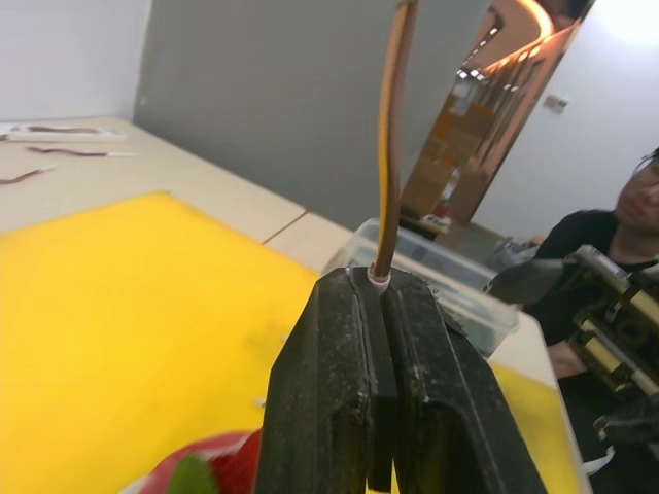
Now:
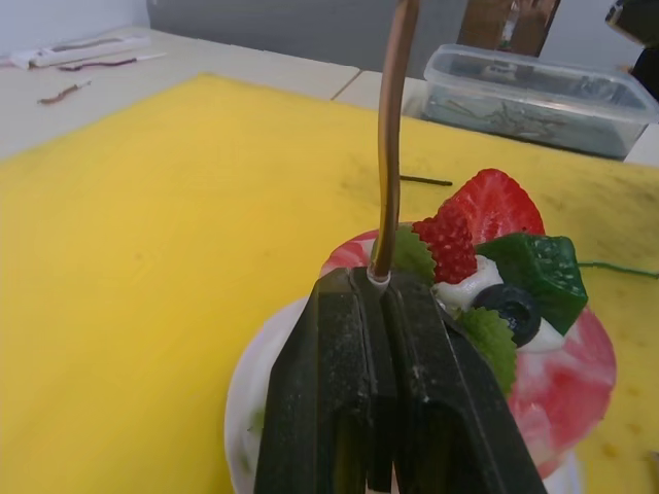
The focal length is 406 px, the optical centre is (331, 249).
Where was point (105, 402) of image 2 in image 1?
out of view
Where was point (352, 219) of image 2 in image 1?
[243, 378]
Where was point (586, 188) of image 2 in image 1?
hidden
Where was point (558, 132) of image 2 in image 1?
hidden
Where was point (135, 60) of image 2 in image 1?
[105, 155]
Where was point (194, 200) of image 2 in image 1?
[107, 329]
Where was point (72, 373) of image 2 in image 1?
out of view
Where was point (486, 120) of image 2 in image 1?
hidden
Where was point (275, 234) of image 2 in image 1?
[170, 381]
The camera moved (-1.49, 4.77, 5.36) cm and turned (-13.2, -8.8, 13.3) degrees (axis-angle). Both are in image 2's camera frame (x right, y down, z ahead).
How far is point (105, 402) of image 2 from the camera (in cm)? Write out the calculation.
Same point in image 1: out of view, so can't triangulate
Estimated depth: about 14.5 cm
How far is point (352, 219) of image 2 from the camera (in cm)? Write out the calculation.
Same point in image 1: (243, 378)
Lens distortion: small
With the camera's turn undone = (243, 378) rotated by (13.2, 8.8, -13.3) degrees = (328, 288)
Disparity in y = 288 - 219 = 69 px
Pixels from centre = 288 - 249 = 39 px
Depth = (focal length * move down - pixels from centre * move ahead) / disparity = (406 * 4.77 - 39 * 5.36) / 69 = (1936.62 - 209.04) / 69 = 1727.58 / 69 = 25.0 cm
